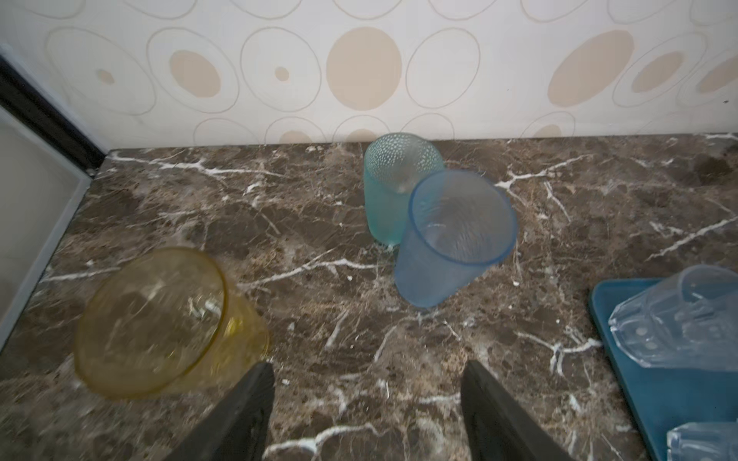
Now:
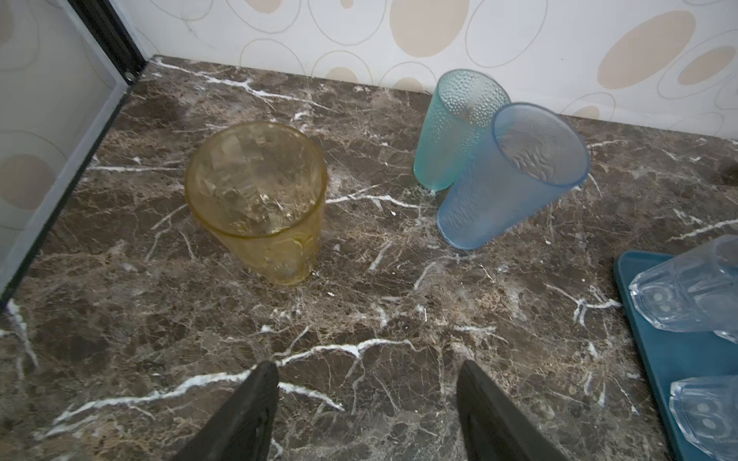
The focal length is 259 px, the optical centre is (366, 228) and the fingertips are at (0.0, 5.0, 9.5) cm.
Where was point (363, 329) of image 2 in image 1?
[321, 418]
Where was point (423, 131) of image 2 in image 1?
[365, 195]
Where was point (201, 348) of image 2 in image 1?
out of view
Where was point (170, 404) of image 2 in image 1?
out of view
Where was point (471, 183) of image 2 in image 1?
[406, 254]
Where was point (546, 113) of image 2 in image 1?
[471, 175]
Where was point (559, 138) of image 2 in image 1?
[485, 206]
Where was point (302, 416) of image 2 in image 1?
out of view
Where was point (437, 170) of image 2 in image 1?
[388, 229]
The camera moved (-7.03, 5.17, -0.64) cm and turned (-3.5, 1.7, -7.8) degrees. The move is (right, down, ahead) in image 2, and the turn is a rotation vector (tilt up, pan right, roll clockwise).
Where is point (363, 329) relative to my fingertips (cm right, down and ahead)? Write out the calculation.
Match in image 1: (321, 418)
Lens distortion: small
Corrected for the turn = (321, 418) rotated by (3.5, -1.7, 7.8) degrees = (292, 388)
Shift in x = 292 - 363 = -71 px
Pixels from centre = 292 - 366 = -74 px
Depth = (focal length * move right - pixels from centre * move ahead) / shift = (259 * (-7.03) - (-74) * (-0.64)) / (-71) = (-1820.77 - 47.36) / (-71) = -1868.13 / (-71) = 26.3 cm
Right of the camera ≈ -0.2 cm
Down from the camera ≈ 9.6 cm
From the fingertips = (right, down, depth) - fingertips = (-0.2, 9.6, 26.3) - (0.0, 5.0, 9.5) = (-0.2, 4.6, 16.8) cm
Between the fingers? no
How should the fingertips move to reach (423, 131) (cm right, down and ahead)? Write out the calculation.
Match in image 1: (365, 195)
Lens distortion: small
Corrected for the turn = (365, 195) rotated by (3.5, -1.7, 7.8) degrees = (363, 178)
Shift in x = 363 - 423 = -60 px
Pixels from centre = 363 - 366 = -3 px
Depth = (focal length * move right - pixels from centre * move ahead) / shift = (259 * (-7.03) - (-3) * (-0.64)) / (-60) = (-1820.77 - 1.92) / (-60) = -1822.69 / (-60) = 30.4 cm
Right of the camera ≈ 6.8 cm
Down from the camera ≈ -10.7 cm
From the fingertips = (right, down, depth) - fingertips = (6.8, -10.7, 30.4) - (0.0, 5.0, 9.5) = (6.8, -15.7, 20.9) cm
Between the fingers? no
